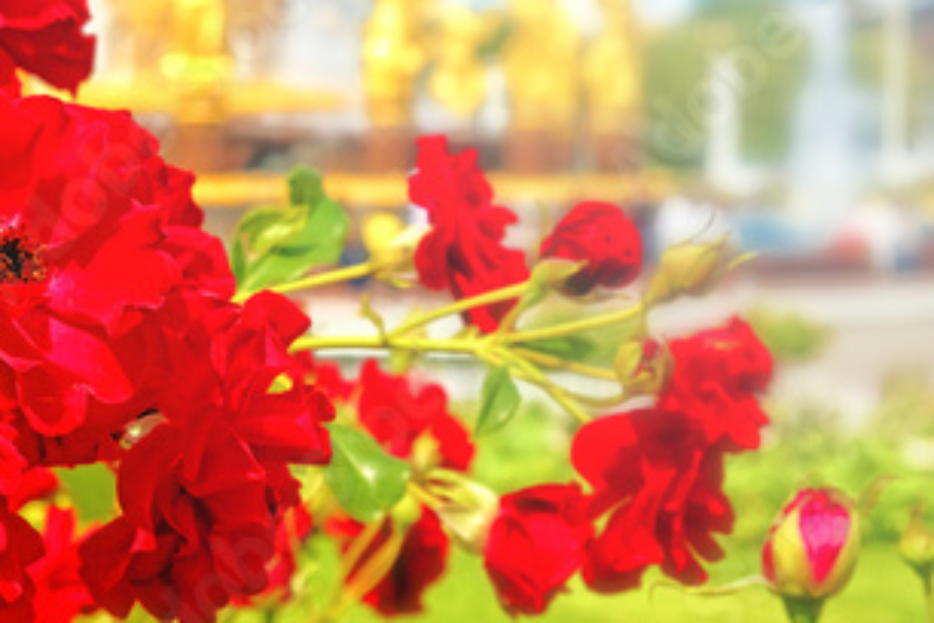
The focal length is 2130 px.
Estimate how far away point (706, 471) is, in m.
0.440
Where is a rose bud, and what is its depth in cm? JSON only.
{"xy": [810, 551], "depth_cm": 43.8}
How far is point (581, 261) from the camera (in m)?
0.438
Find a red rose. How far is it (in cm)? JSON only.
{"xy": [28, 248], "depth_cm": 41.3}
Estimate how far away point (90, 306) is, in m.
0.410
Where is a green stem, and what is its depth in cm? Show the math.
Pixel: (392, 343)
Opposite edges: (294, 343), (486, 346)
Size in the image = √((486 - 294)² + (346 - 343)²) = 192 px
True size ≈ 4.0 cm
Distance = focal length · true size / size in the image = 2130 · 4.0 / 192 = 44.4 cm
